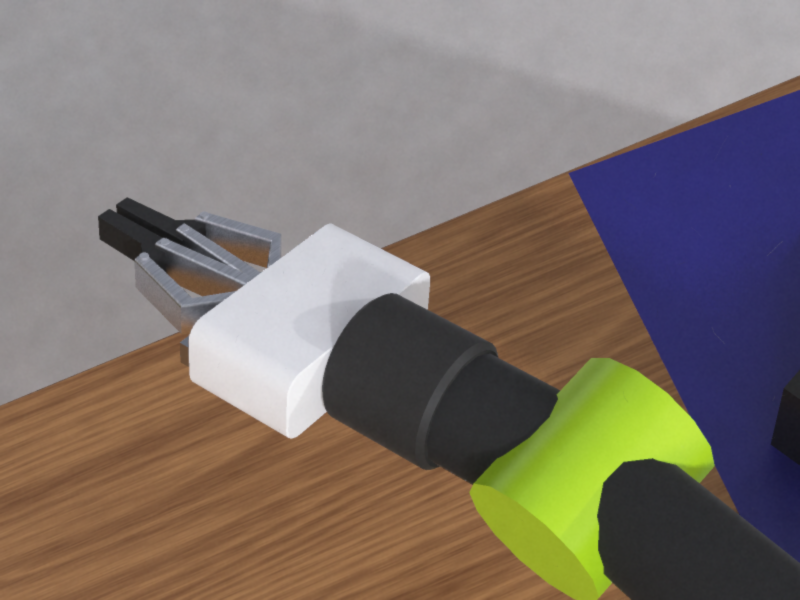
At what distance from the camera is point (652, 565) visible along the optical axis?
0.70 meters

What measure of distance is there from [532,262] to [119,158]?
126.9cm

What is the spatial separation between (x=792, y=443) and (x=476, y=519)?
0.606 feet

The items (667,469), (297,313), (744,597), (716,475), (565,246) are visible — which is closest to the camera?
(744,597)

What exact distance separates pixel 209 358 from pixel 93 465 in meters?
0.26

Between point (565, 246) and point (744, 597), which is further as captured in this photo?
point (565, 246)

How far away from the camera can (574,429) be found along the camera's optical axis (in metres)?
0.74

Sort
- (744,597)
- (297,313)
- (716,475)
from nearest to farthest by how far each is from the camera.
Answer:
(744,597) → (297,313) → (716,475)

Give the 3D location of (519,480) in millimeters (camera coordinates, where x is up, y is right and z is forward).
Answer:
(-77, 51, 730)

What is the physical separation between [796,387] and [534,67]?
137.1cm

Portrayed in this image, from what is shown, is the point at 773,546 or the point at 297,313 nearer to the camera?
the point at 773,546

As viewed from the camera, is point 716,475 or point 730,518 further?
point 716,475

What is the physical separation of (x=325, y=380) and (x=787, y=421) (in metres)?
0.30

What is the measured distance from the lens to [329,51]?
2.30m

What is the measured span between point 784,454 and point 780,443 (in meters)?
0.01

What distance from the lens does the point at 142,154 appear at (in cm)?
224.3

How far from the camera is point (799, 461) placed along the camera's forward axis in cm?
98.2

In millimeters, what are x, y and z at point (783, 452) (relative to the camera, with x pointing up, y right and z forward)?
(-88, 221, 989)

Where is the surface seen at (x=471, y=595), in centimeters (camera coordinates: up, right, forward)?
(-16.7, 4.0, 96.7)

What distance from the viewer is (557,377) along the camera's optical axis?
1.03m

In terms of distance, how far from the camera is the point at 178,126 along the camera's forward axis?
2260 mm

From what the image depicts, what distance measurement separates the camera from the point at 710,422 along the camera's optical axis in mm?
1004

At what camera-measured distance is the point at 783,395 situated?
36.81 inches
